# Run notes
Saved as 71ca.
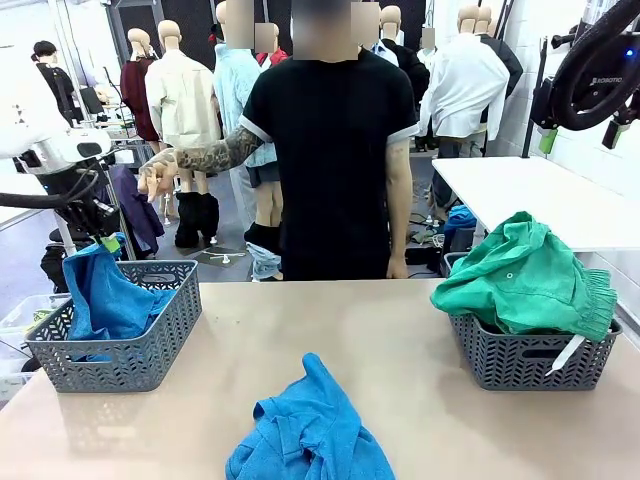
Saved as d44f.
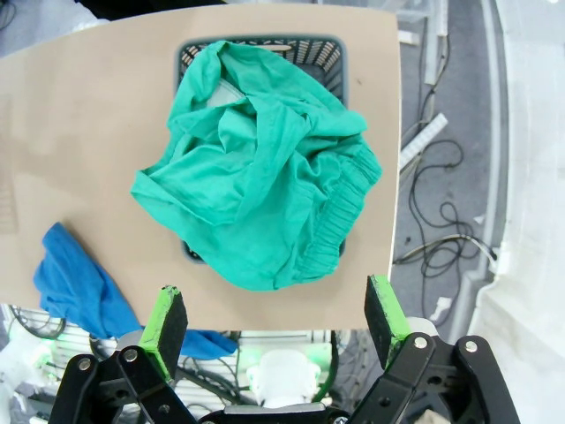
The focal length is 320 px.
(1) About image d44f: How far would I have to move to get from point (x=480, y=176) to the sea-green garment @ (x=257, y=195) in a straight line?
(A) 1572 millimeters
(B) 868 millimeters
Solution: A
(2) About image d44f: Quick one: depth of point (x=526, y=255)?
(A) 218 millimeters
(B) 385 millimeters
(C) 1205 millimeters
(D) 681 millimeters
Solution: C
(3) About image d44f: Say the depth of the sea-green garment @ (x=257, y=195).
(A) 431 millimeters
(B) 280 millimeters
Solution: B
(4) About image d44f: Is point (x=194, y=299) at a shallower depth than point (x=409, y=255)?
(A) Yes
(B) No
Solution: A
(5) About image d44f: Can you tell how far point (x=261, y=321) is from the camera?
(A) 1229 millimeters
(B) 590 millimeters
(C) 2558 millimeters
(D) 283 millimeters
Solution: B
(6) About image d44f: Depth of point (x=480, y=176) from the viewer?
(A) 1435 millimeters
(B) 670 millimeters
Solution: A
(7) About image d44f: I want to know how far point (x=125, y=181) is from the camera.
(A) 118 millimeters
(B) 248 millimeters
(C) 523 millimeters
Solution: C
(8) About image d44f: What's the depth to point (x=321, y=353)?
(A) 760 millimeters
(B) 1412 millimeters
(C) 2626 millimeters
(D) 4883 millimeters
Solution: A
